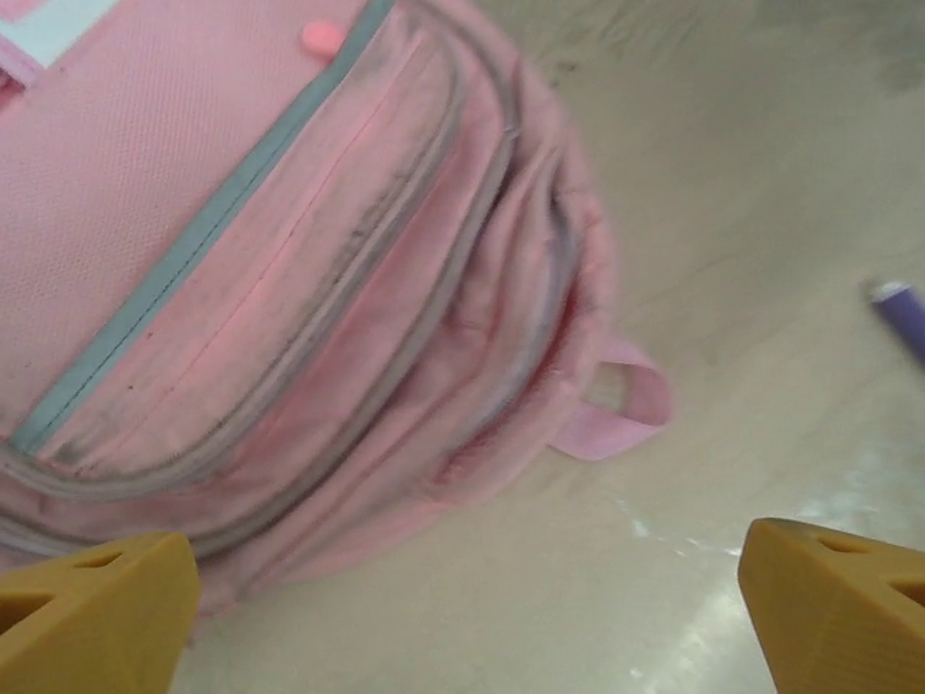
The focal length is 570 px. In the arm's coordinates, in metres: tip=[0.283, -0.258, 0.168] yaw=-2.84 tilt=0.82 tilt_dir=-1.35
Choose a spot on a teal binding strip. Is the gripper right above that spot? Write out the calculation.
Teal binding strip: pixel (188, 252)
Spot straight below the gripper: (431, 554)
Gap right in the picture ≈ -0.085 m
Gap up in the picture ≈ 0.093 m
Picture right, in the arm's axes = (cos(yaw), sin(yaw)) = (cos(-2.84), sin(-2.84)) = (-0.955, -0.297)
Picture up, in the arm's axes = (-sin(yaw), cos(yaw)) = (0.297, -0.955)
Move = gap right × picture right + gap up × picture up = -0.085 × (-0.955, -0.297) + 0.093 × (0.297, -0.955) = (0.109, -0.064) m
Target = tip + move = (0.283, -0.258) + (0.109, -0.064) = (0.392, -0.322) m
Distance to move = √(0.109² + (-0.064)²) = 0.126 m
Lined up (within 0.02 m)? 0.126 ≥ 0.02, so no
